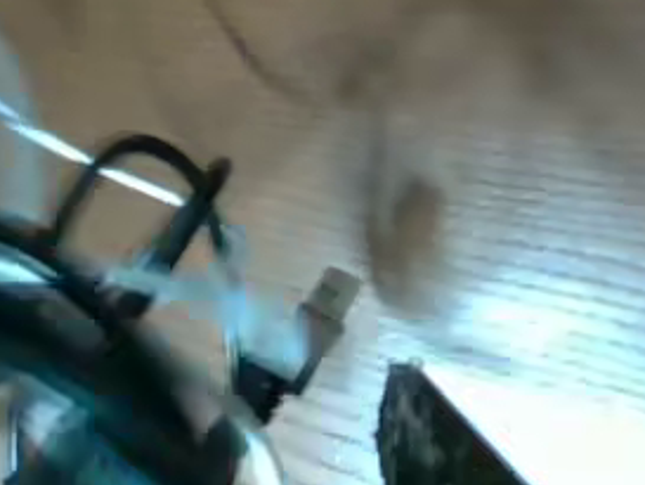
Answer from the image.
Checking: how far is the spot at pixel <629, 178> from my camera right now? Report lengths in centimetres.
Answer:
19.4
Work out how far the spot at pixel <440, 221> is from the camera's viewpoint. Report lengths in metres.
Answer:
0.218
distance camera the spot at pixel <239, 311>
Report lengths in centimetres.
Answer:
25.5
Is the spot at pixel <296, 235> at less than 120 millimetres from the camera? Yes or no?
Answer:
no
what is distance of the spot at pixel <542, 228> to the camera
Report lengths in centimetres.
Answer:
20.6
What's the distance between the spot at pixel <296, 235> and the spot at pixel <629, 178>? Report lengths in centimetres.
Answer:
9.5
